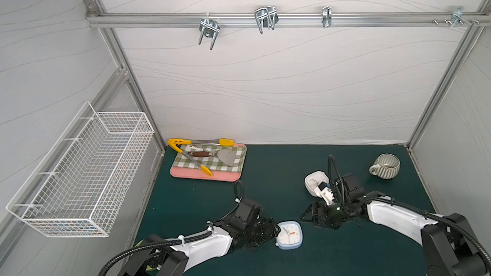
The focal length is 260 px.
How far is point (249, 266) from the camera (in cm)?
87.6
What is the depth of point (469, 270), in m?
0.479
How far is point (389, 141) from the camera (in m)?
1.280
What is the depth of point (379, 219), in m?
0.645
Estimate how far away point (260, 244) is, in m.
0.803
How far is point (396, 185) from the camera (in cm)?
110.4
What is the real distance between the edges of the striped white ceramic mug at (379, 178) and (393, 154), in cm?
13.0
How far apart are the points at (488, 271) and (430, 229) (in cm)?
13.2
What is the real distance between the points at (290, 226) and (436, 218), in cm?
50.9
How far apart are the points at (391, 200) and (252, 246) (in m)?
0.442
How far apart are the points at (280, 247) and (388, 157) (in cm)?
60.5
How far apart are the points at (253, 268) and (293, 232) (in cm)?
18.2
